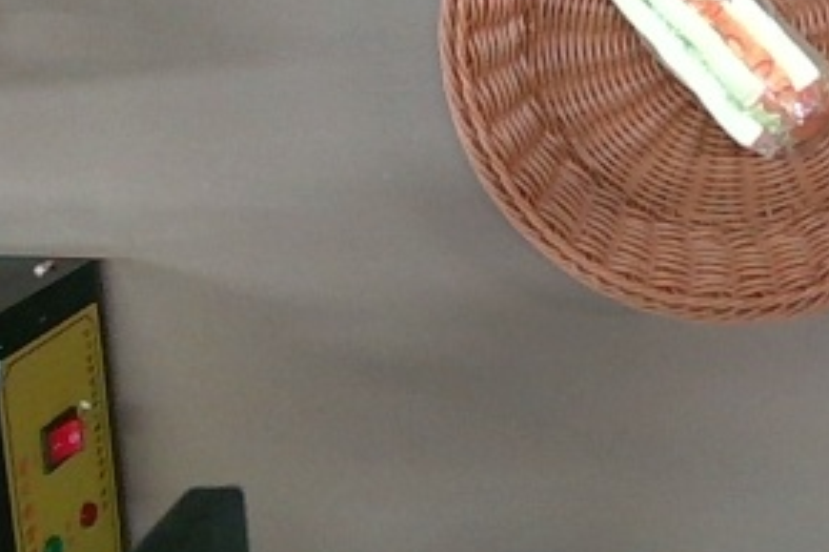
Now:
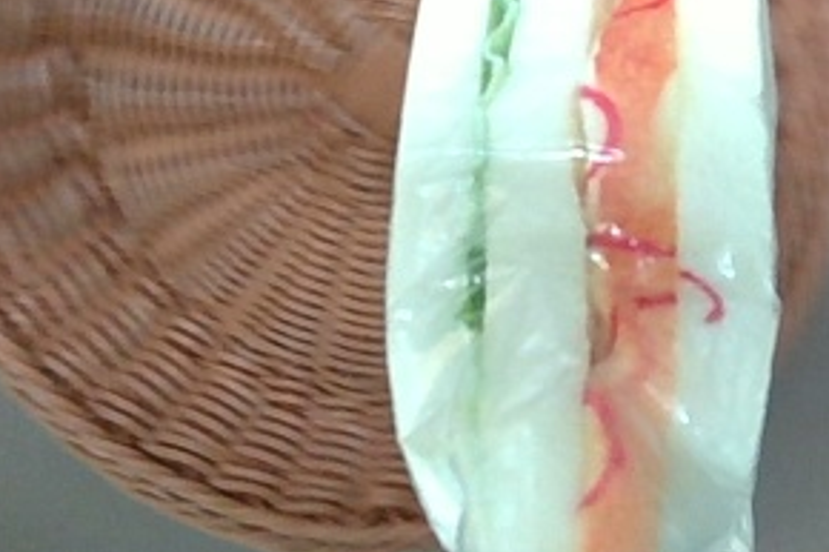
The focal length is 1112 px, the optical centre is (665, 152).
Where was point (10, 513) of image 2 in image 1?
[593, 392]
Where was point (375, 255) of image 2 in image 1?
hidden
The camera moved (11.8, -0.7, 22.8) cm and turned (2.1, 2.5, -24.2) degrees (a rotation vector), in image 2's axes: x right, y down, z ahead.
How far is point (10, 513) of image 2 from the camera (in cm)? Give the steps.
Match in image 1: (593, 392)
Lens distortion: small
Without the rotation = (593, 392) rotated by (-2.1, -2.5, 24.2) degrees = (443, 374)
Parallax in x = 443 - 10 = 433 px
Pixels from centre = 443 - 665 = -222 px
Depth = (focal length * move right - pixels from centre * move ahead) / parallax = (1112 * 11.8 - (-222) * 22.8) / 433 = (13121.6 - (-5061.6)) / 433 = 18183.2 / 433 = 42.0 cm
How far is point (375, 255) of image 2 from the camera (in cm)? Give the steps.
Match in image 1: hidden, so can't triangulate
Depth ~ 37.6 cm
